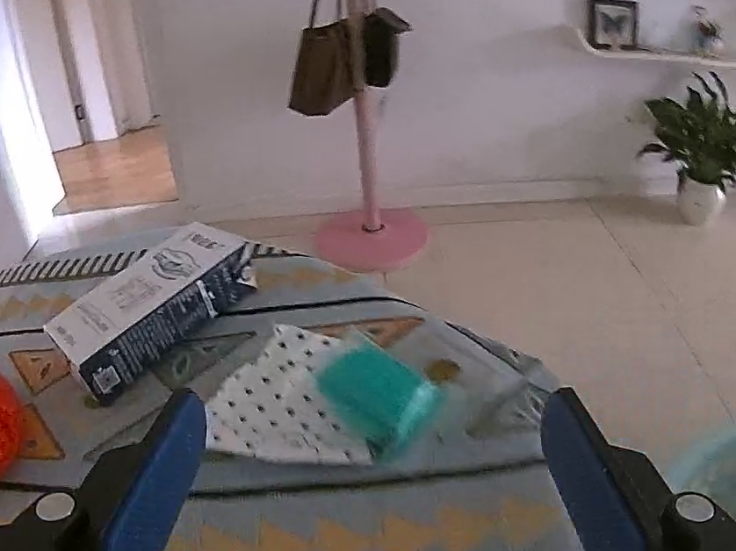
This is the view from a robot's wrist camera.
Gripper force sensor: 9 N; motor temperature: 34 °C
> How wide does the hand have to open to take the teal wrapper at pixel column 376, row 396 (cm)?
5.1 cm.
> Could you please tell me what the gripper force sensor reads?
The gripper force sensor reads 9 N.
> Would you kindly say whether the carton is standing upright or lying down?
Lying down
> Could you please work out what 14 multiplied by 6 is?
14 multiplied by 6 is 84.
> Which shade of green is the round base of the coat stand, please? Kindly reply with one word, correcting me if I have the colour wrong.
Pink
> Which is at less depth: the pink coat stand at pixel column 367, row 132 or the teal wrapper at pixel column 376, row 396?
The teal wrapper.
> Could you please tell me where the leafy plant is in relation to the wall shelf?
The leafy plant is under the wall shelf.
